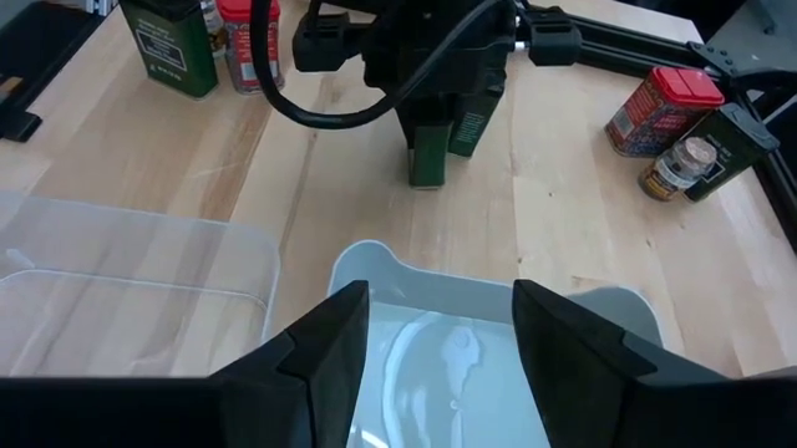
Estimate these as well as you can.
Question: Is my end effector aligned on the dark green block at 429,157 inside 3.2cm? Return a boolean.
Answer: True

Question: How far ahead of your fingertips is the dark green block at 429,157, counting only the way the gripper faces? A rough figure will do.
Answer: ~0.23m.

